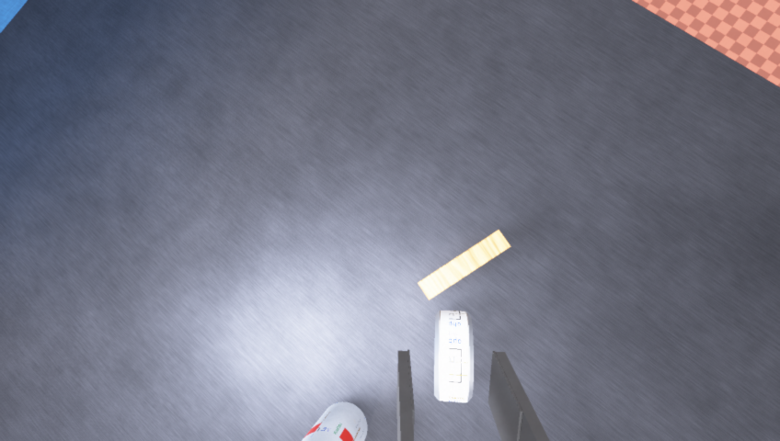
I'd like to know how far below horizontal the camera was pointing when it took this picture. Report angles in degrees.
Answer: 80
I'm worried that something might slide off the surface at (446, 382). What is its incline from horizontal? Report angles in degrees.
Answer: 23
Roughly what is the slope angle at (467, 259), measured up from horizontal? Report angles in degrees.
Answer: 0
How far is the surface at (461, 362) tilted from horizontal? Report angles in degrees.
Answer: 4
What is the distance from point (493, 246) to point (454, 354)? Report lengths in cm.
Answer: 11
